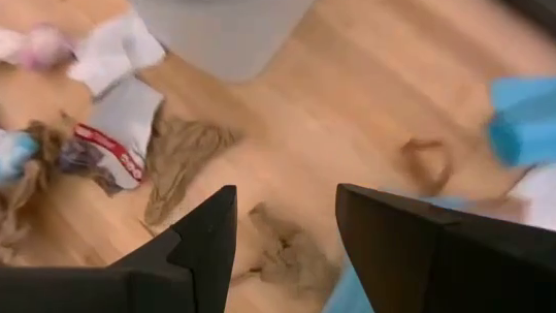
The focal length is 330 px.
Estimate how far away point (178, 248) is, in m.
0.06
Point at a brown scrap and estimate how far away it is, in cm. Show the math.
Location: (431, 184)
Endpoints: (421, 140), (440, 191)
Span in the image = sqrt((440 - 421)^2 + (191 - 140)^2) = 54 px
Actual span: about 5.3 cm
Depth = focal length * actual span / span in the image = 330 * 5.3 / 54 = 32.4 cm
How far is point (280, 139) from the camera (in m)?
0.34
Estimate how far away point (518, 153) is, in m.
0.31
